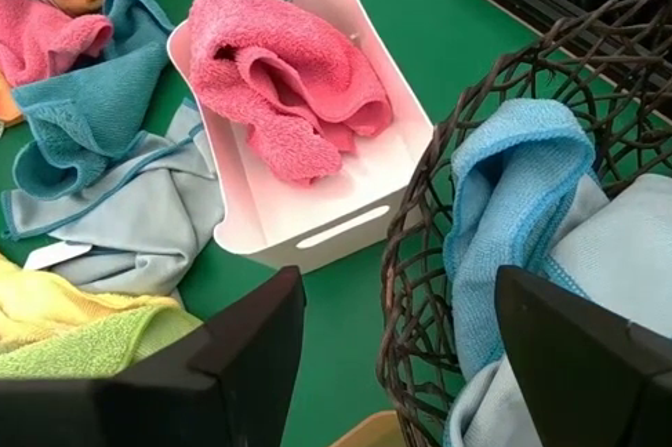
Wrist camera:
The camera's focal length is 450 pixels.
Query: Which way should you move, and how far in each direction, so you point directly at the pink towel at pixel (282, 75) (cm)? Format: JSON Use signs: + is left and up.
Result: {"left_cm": 6.1, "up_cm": 4.0}
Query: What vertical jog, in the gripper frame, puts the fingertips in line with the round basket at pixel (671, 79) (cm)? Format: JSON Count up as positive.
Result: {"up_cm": 4.1}
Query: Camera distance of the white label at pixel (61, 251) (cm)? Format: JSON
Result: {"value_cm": 34.8}
